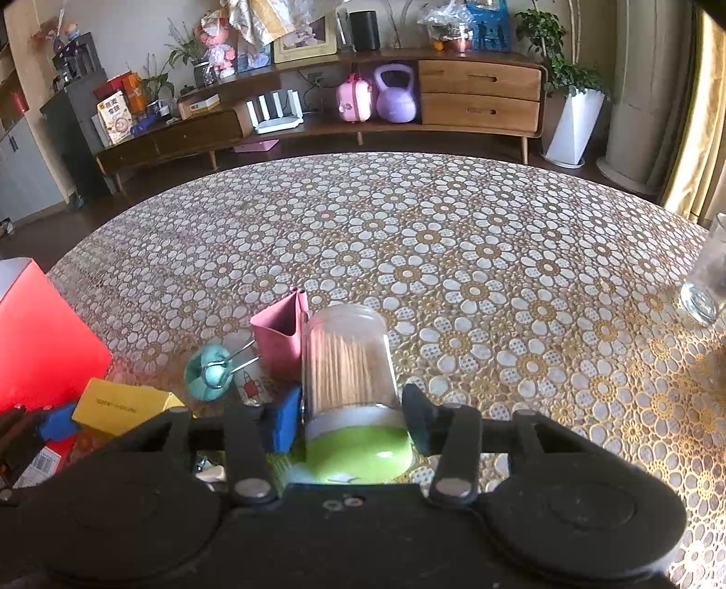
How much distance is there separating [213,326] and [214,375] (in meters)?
0.07

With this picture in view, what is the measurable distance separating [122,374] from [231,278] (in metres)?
0.12

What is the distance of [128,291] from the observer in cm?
27.8

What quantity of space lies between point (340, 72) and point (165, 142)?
1029 millimetres

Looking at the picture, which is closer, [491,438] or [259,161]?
[491,438]

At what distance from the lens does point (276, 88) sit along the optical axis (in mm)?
1434

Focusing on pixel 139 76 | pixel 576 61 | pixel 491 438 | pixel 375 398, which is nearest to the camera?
pixel 491 438

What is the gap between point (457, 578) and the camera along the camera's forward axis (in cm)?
3.5

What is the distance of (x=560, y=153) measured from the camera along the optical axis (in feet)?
4.21

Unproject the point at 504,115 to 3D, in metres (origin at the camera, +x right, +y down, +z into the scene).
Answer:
(0.596, -0.757, 1.205)

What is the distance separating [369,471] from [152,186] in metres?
2.24

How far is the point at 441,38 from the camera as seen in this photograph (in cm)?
112.4

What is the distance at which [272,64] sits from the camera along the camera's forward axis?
1434 mm

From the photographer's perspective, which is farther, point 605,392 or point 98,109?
point 98,109

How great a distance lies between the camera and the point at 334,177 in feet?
1.19

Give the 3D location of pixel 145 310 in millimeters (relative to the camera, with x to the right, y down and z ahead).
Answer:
(-191, 12, 255)

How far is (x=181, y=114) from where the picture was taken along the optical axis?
1.41 meters

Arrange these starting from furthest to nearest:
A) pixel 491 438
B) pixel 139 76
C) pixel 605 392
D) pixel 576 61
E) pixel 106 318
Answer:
pixel 139 76
pixel 576 61
pixel 106 318
pixel 605 392
pixel 491 438

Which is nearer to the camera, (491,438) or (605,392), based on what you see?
(491,438)

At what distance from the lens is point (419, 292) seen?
0.761ft

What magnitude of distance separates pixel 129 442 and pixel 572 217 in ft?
1.15

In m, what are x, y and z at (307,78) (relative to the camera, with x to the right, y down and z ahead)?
(-0.286, -1.158, 1.545)

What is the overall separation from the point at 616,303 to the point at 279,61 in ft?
6.00
